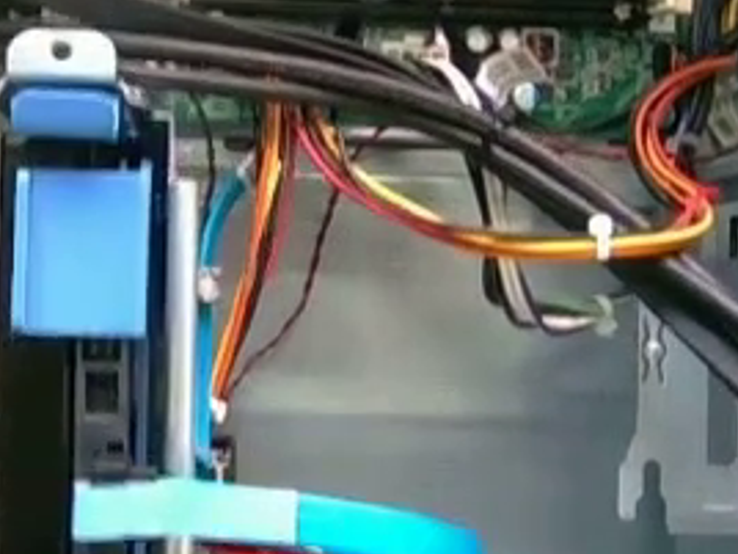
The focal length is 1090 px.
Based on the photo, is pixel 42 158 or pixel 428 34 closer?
pixel 42 158

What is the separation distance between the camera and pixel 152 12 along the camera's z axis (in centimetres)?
24.4

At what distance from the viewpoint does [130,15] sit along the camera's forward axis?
24.3 cm

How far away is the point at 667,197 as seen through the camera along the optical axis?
28.8 cm

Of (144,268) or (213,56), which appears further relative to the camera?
(213,56)

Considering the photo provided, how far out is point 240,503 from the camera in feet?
0.543

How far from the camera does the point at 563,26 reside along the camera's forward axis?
0.332 meters

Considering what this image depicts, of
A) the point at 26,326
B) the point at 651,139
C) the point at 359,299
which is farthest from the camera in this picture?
the point at 359,299

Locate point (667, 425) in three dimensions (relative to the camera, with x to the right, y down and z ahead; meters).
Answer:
(0.076, 0.038, 0.291)

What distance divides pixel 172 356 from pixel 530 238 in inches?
3.74

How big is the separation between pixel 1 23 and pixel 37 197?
91mm

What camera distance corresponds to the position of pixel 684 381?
0.292 metres

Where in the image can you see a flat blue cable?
(290, 525)

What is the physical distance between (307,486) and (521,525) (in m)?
0.068

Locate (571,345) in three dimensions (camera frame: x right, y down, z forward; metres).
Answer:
(0.062, 0.022, 0.351)

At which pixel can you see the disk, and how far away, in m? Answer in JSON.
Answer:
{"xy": [75, 450], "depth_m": 0.174}

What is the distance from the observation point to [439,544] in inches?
6.99

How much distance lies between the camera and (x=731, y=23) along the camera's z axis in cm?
33.4
